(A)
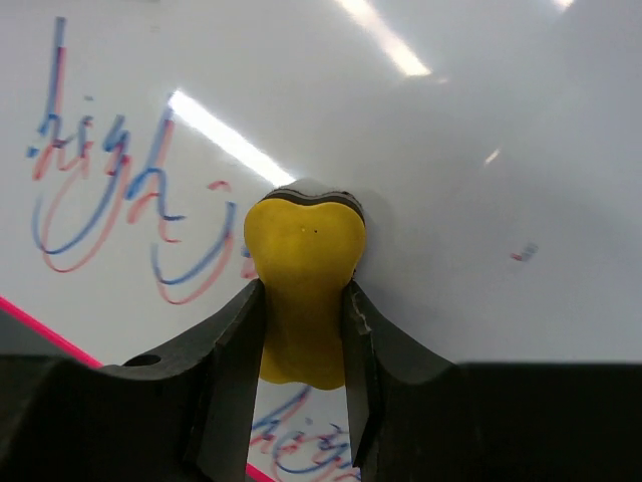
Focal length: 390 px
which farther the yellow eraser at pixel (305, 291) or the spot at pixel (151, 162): The spot at pixel (151, 162).
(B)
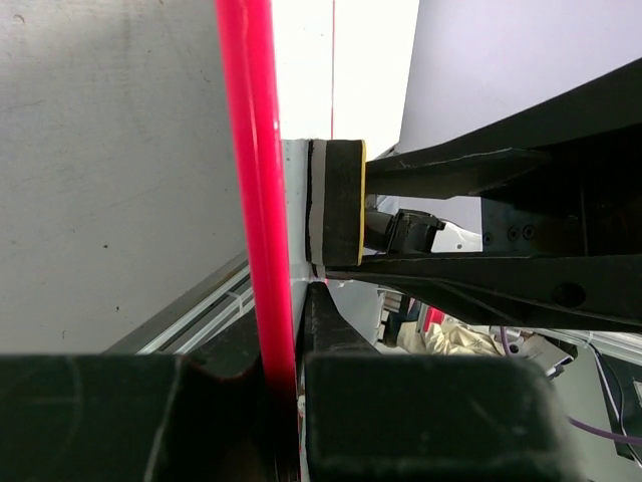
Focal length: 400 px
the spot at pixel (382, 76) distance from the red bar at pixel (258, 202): 59.4 centimeters.
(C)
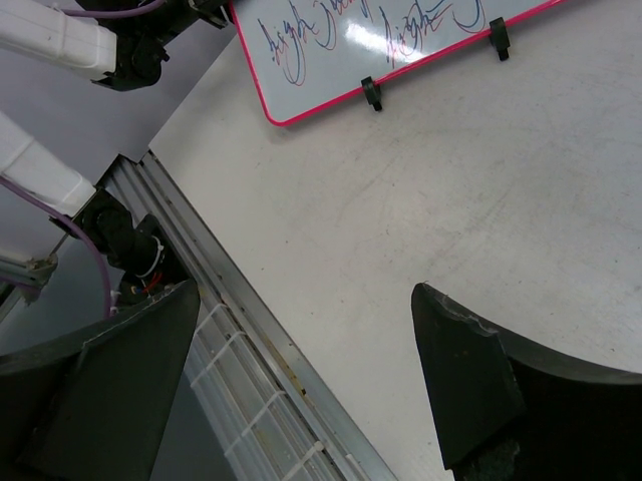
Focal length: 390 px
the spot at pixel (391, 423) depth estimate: 34.3 centimeters.
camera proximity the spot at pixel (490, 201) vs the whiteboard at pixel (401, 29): The spot at pixel (490, 201).
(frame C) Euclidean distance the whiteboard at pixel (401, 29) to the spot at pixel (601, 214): 28.8 centimeters.
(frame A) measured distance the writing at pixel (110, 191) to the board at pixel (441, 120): 13.1 centimeters.
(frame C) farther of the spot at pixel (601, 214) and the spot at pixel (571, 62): The spot at pixel (571, 62).
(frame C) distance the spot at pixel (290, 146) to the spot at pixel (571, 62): 33.7 centimeters.
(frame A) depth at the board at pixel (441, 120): 13.5 centimeters.
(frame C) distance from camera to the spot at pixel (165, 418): 12.1 centimeters.
